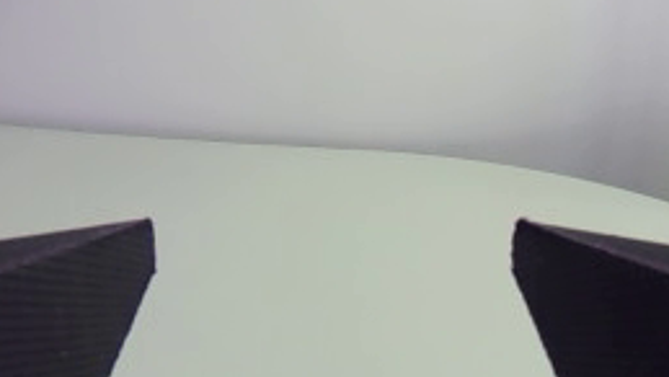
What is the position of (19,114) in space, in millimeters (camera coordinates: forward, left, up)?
(774, 463, 92)

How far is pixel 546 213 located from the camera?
0.622m

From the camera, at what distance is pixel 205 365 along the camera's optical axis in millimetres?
361

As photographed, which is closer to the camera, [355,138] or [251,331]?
[251,331]

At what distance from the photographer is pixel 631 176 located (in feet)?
2.877

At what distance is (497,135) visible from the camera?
832 mm

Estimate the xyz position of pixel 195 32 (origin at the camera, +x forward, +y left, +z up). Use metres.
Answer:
(0.747, 0.187, 0.204)

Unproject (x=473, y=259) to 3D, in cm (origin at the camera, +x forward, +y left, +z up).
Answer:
(52.0, -12.4, -6.6)

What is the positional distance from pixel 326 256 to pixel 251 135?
343mm

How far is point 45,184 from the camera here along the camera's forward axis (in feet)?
1.929

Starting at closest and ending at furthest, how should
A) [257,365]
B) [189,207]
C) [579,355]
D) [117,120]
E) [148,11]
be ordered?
[579,355]
[257,365]
[189,207]
[148,11]
[117,120]

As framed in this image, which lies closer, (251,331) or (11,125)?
(251,331)

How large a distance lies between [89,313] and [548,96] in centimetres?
82.2

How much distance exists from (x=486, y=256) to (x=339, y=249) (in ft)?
0.439

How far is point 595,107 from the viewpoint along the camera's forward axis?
82.6 centimetres

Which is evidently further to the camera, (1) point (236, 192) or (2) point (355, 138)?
(2) point (355, 138)

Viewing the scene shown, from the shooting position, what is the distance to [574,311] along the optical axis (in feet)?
0.298

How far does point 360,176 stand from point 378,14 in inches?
8.88

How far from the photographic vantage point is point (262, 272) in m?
0.477

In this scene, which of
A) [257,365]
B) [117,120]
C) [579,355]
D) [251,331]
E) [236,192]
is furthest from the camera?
[117,120]

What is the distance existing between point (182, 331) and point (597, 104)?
0.699m

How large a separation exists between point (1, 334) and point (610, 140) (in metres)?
0.919

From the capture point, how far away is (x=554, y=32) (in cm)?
77.8
